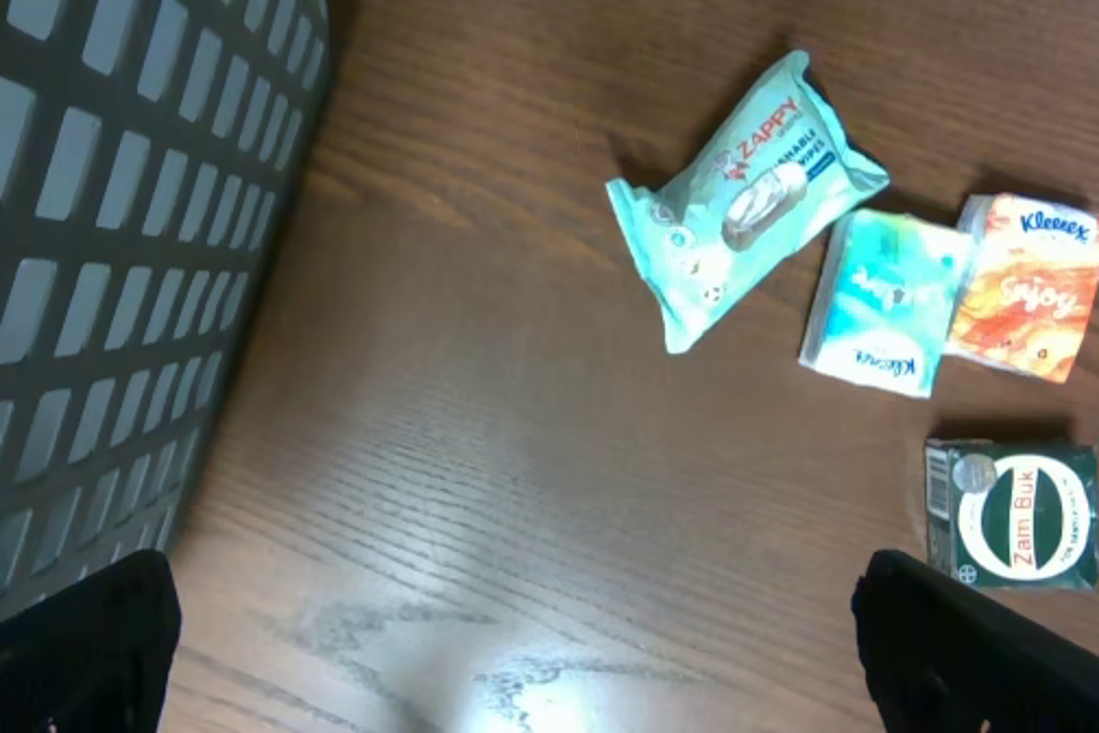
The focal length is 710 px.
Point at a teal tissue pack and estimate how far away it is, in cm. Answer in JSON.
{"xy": [899, 256], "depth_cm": 30.2}
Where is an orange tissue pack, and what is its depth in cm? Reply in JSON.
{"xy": [1034, 278], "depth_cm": 29.7}
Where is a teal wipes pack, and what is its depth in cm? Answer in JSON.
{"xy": [777, 177], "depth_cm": 29.6}
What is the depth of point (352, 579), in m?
0.356
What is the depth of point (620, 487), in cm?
34.4
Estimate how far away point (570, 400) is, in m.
0.344
